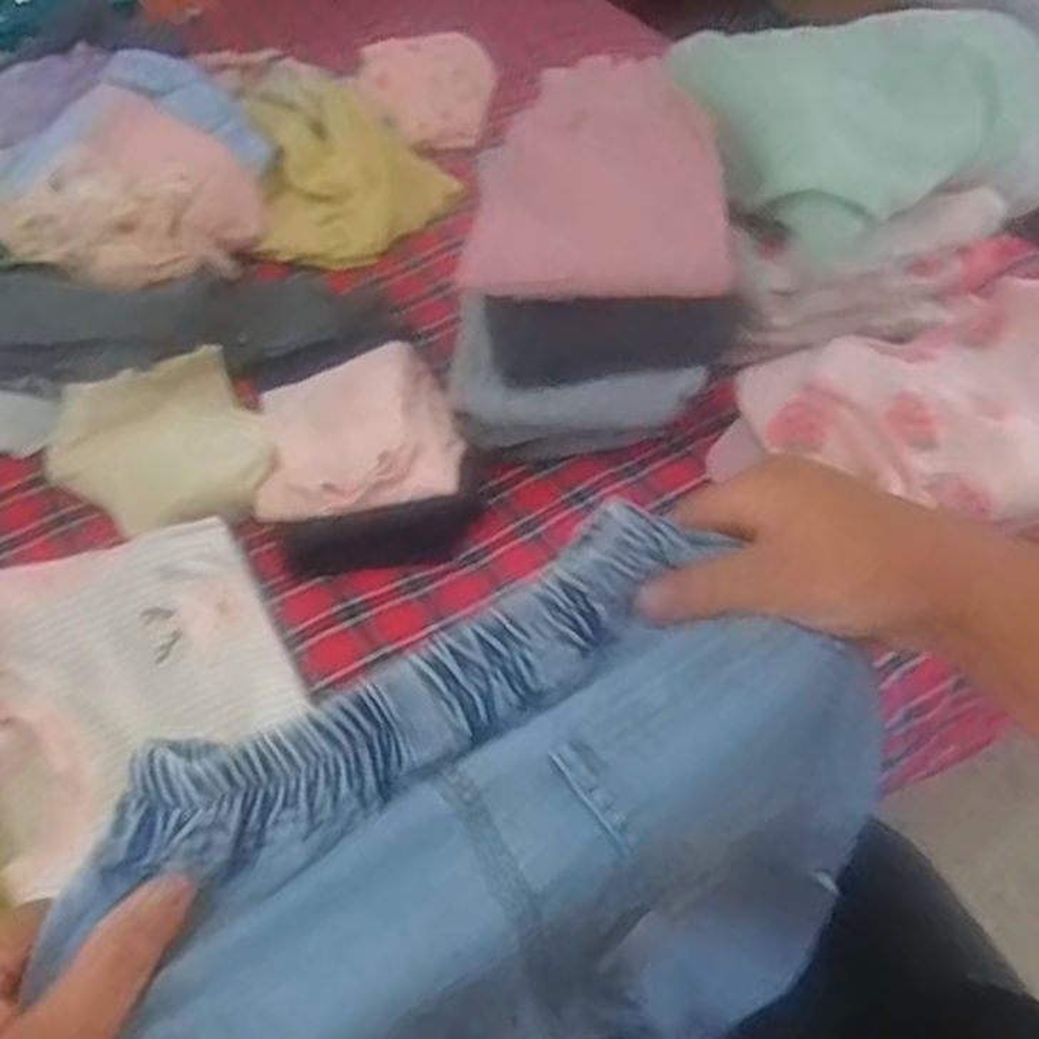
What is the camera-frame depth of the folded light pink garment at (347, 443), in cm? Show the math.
Edges: (267, 431), (460, 433)
Actual size across the line of sight ≈ 14.8 cm
Size in the image = sqrt((460 - 267)^2 + (433 - 431)^2) = 193 px
Focal length ≈ 920 px
Depth = focal length * actual size / size in the image = 920 * 14.8 / 193 = 70.5 cm
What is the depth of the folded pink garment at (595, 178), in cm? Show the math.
Edges: (457, 270), (735, 270)
Actual size across the line of sight ≈ 20.8 cm
Size in the image = 735 - 457 = 278 px
Depth = focal length * actual size / size in the image = 920 * 20.8 / 278 = 68.8 cm
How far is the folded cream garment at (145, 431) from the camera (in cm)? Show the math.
Edges: (52, 480), (262, 417)
Actual size across the line of sight ≈ 17.3 cm
Size in the image = sqrt((262 - 52)^2 + (480 - 417)^2) = 219 px
Depth = focal length * actual size / size in the image = 920 * 17.3 / 219 = 72.7 cm
